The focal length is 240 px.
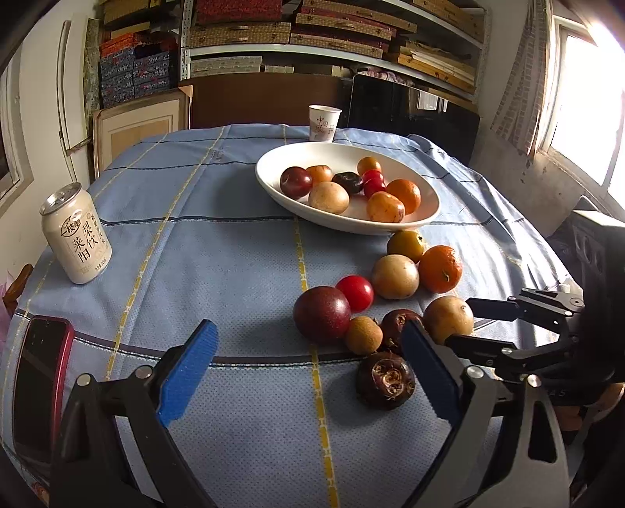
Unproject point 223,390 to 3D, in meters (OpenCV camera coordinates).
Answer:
(-0.056, 0.088, 0.134)

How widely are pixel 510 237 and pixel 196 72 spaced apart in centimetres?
149.2

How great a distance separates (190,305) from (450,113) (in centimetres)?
169.5

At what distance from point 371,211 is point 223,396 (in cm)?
22.2

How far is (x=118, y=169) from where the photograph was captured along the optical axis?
33.1 cm

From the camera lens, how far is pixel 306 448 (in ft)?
0.365

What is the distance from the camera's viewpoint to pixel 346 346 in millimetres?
170

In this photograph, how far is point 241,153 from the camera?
0.416 metres

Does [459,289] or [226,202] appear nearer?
[459,289]

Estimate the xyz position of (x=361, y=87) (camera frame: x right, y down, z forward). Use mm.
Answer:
(278, -902, 1021)

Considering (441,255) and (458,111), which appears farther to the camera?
(458,111)

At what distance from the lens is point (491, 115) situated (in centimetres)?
107.0

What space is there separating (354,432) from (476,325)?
6.37 inches

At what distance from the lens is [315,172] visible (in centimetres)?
29.3

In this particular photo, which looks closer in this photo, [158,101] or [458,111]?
[158,101]

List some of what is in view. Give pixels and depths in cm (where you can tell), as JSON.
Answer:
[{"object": "water chestnut", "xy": [386, 381]}, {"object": "paper cup", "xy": [324, 123], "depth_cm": 46.1}, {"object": "white bowl", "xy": [273, 183]}, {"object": "red phone", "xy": [39, 383]}, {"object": "drink can", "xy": [76, 234]}]

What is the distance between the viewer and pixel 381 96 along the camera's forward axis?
105.8cm

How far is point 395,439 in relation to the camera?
115 millimetres
